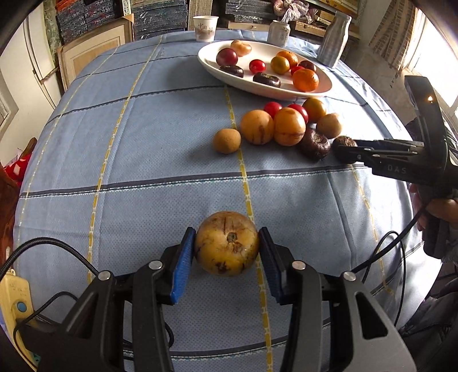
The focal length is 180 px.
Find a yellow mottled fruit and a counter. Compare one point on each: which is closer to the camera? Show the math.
Yellow mottled fruit: at (227, 243), depth: about 10.1 cm
Counter: at (143, 172), depth: about 16.8 cm
Compare the depths: 10.1 < 16.8
Closer to the camera: yellow mottled fruit
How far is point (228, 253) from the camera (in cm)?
9.8
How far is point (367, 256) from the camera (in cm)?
14.1
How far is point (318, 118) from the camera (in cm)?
20.2
